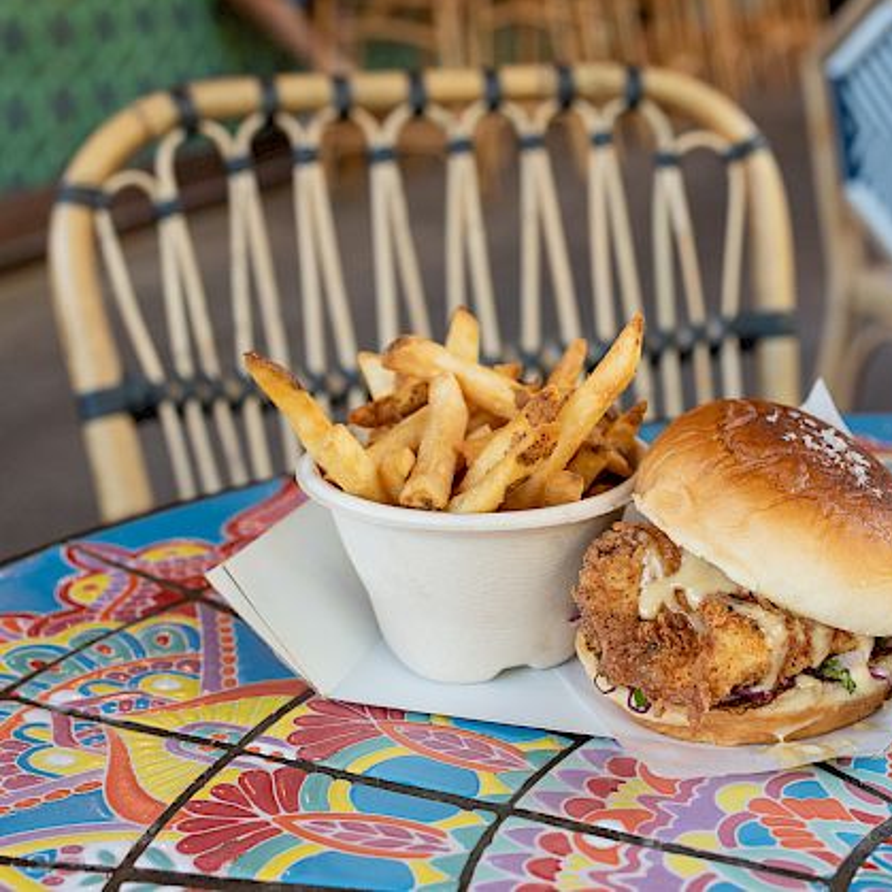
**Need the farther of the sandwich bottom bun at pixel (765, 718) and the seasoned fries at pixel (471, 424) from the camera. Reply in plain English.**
The seasoned fries is the more distant one.

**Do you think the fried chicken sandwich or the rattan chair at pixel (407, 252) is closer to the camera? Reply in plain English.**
That's the fried chicken sandwich.

